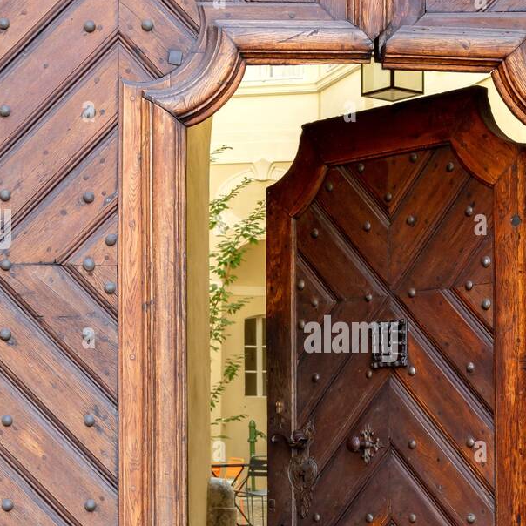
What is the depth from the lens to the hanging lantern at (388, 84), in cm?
639.1
